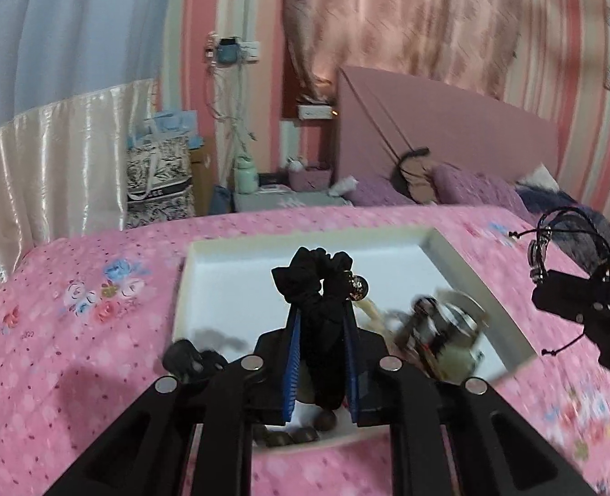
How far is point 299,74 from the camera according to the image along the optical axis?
40.59 inches

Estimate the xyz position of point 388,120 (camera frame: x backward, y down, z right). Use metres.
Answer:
(-1.139, -0.575, 0.371)

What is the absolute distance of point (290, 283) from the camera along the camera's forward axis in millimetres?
123

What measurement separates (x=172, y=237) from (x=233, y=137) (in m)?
0.91

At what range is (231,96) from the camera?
1040mm

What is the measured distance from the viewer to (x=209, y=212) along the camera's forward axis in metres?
1.11

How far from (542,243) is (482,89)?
1680mm

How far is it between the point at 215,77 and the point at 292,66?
32.7cm

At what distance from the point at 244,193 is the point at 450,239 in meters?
0.99

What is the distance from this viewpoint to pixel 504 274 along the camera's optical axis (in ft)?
1.08

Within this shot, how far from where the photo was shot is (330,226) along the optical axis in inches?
15.82

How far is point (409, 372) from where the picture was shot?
6.9cm

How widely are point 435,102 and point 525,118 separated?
34.61 inches

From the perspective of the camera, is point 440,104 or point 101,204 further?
point 440,104

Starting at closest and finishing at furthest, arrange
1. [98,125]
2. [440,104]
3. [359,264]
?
[359,264], [98,125], [440,104]

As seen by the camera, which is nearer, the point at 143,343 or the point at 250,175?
the point at 143,343

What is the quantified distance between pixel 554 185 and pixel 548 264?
1.64m

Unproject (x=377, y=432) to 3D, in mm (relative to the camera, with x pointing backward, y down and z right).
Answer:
(-160, 129, 49)

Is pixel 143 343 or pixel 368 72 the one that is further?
pixel 368 72

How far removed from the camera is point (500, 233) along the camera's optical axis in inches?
16.59

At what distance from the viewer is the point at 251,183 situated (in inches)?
47.53

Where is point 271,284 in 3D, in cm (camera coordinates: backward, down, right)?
(-31.4, 4.1, -3.8)

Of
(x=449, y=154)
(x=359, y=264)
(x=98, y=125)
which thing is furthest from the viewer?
(x=449, y=154)
